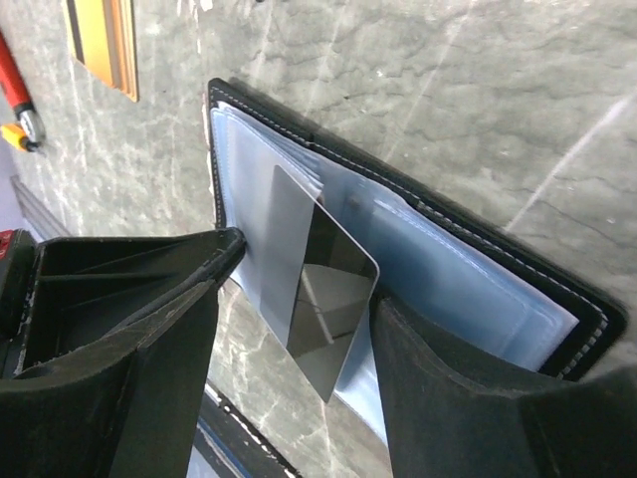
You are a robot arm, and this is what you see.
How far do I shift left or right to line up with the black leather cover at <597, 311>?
right by 74 mm
